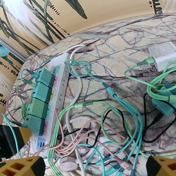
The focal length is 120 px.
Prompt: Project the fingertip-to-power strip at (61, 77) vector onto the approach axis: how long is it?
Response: 246 mm.

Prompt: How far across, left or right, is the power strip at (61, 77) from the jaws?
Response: 96 mm left.

